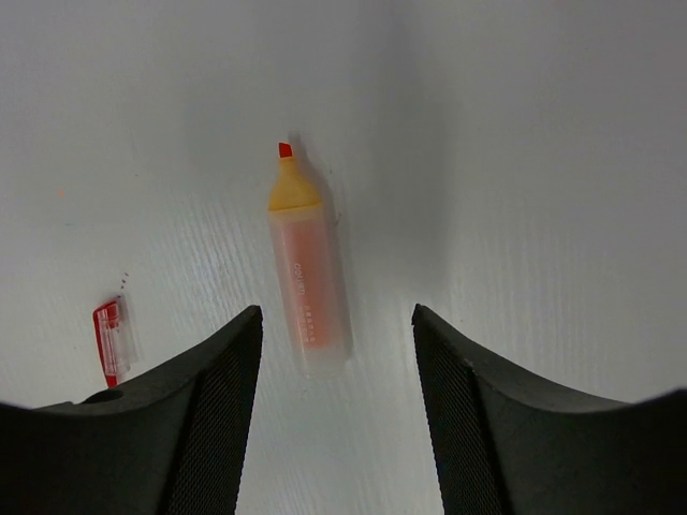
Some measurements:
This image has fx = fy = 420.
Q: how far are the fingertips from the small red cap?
0.123 metres
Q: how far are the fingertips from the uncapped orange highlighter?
0.041 metres
